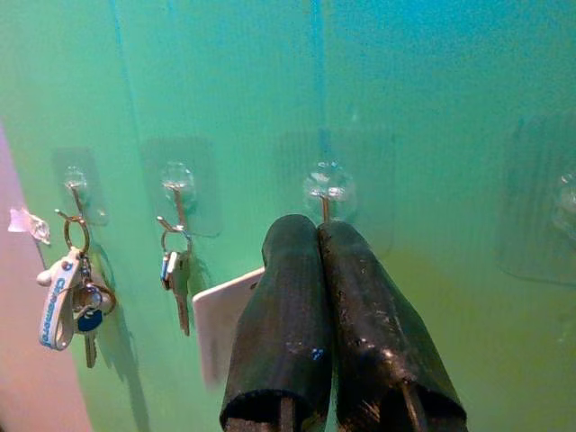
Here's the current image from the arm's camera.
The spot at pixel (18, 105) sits 264mm from the camera.
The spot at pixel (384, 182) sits 139mm from the camera.
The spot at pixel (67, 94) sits 227mm from the camera.
